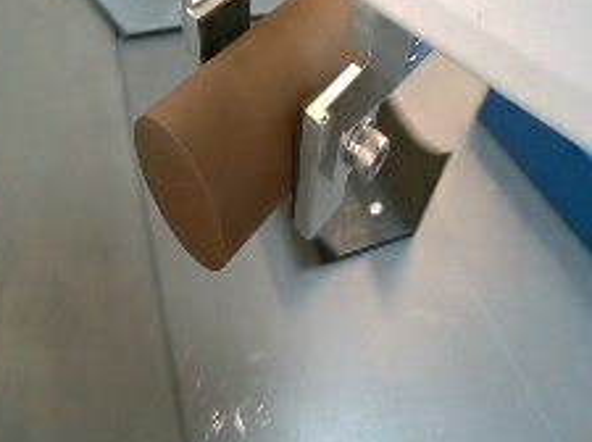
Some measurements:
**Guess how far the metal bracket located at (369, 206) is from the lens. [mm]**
360 mm.

